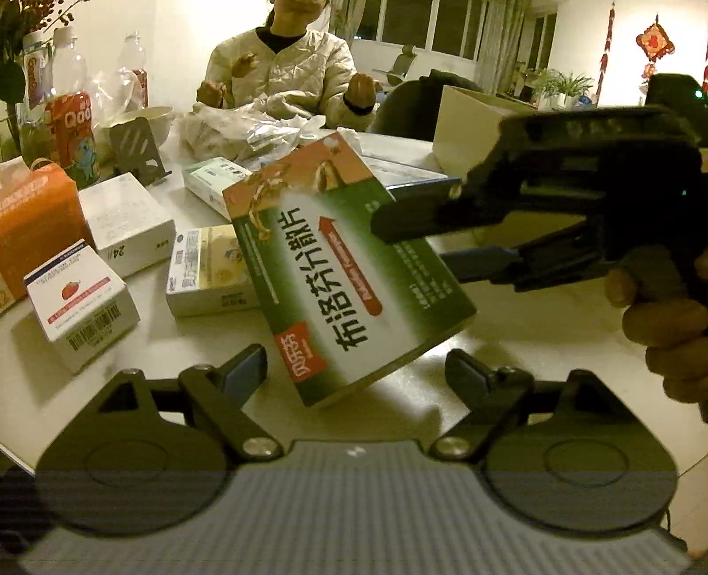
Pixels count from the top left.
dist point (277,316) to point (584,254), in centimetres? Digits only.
15.4
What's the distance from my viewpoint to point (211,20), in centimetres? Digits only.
82.1
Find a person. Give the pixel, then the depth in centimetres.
(283,75), 71.7 centimeters
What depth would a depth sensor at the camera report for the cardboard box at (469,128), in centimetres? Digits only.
30.8
